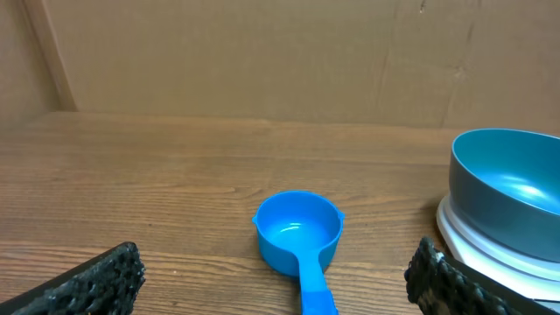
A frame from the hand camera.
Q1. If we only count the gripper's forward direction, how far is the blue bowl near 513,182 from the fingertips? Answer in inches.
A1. roughly 9.0 inches

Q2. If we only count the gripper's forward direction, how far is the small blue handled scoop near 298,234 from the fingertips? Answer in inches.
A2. roughly 7.0 inches

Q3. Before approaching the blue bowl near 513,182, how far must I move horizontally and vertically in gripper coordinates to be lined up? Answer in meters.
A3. right: 0.286 meters; down: 0.107 meters

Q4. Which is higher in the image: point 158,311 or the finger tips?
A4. the finger tips

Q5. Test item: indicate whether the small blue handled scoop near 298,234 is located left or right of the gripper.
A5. right

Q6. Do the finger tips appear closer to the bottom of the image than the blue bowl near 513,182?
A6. yes

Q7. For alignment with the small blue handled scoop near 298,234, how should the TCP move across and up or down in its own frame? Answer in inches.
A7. right: 0.8 inches; down: 5.6 inches

